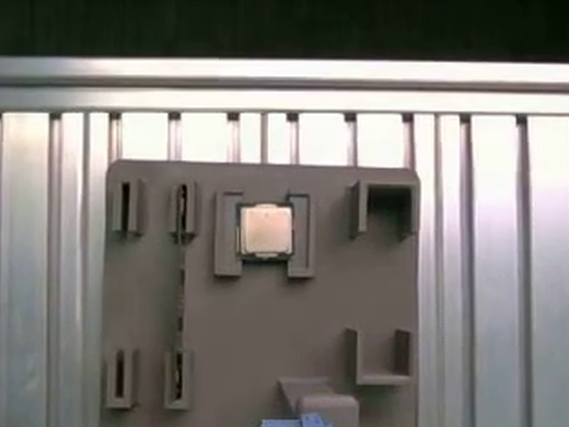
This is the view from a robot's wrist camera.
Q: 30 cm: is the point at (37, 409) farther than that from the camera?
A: Yes.
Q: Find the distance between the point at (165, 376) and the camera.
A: ~45.8 cm.
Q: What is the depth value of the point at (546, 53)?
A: ~135.9 cm.
